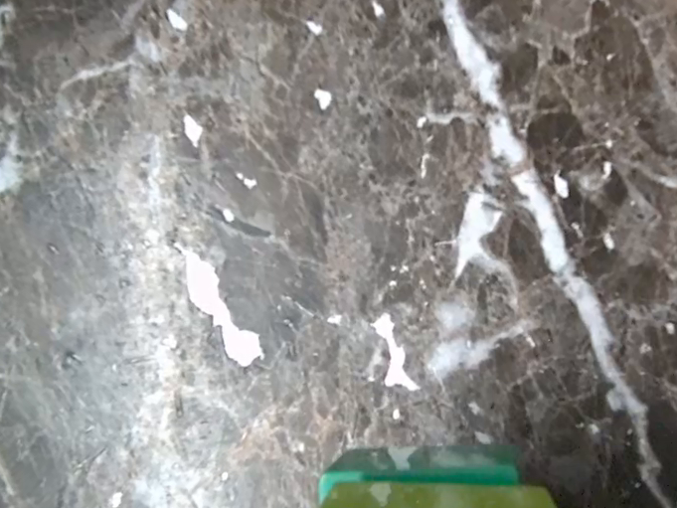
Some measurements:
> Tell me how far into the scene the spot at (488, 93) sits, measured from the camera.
Maybe 16.2 centimeters.
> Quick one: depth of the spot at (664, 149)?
Roughly 15.3 centimeters.
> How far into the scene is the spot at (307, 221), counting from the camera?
16.8 centimeters.
